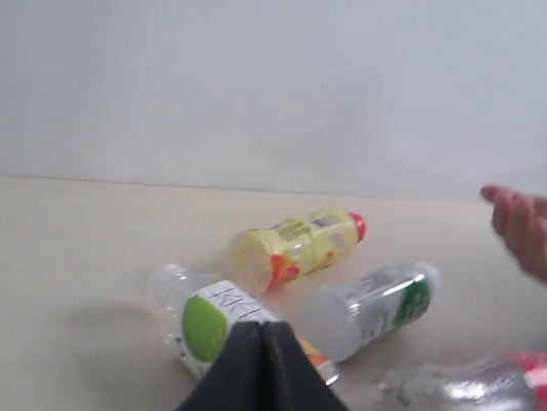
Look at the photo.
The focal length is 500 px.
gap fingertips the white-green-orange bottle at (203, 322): 25.8 centimetres
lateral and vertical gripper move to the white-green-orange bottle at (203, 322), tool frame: left 4.3 centimetres, then down 12.6 centimetres
